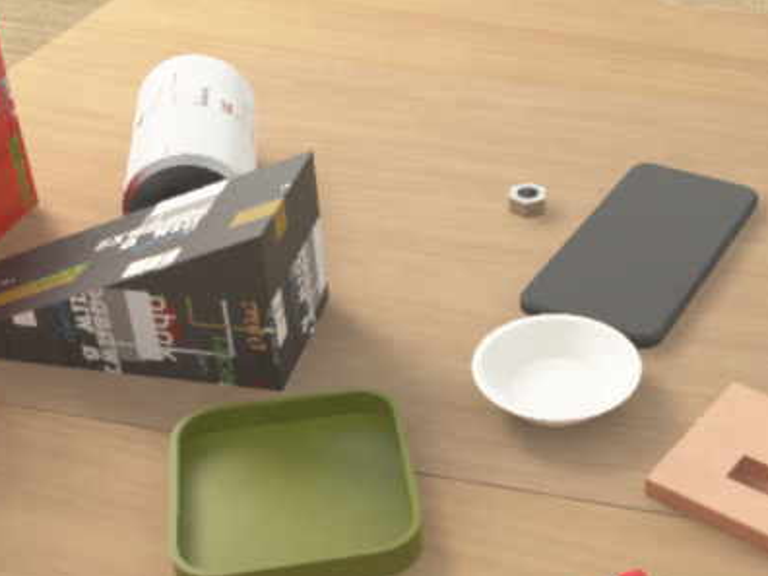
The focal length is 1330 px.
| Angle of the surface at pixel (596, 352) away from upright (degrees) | 43 deg |
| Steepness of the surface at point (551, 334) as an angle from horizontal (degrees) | 48 deg |
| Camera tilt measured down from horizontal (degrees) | 35 deg |
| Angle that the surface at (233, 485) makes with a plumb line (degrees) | 90 deg |
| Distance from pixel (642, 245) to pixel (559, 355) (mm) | 98 millimetres |
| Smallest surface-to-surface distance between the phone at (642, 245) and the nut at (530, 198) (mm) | 26 millimetres |
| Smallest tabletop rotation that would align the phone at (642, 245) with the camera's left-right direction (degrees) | 58 deg |
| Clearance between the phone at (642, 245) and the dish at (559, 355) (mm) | 12 millimetres |
